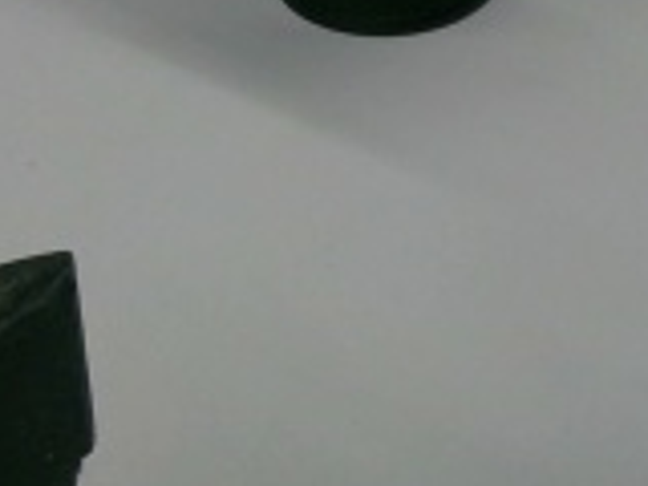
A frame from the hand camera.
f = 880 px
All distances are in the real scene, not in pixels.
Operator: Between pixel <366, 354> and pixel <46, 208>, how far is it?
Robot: About 4.1 in.
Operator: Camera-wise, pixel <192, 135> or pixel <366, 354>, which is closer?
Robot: It's pixel <366, 354>.
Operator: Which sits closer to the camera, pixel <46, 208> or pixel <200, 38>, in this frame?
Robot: Pixel <46, 208> is in front.
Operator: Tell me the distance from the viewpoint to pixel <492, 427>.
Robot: The depth is 7.7 in.
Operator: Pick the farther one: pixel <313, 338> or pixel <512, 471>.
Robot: The more distant is pixel <313, 338>.
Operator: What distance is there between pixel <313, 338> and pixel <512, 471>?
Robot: approx 2.3 in
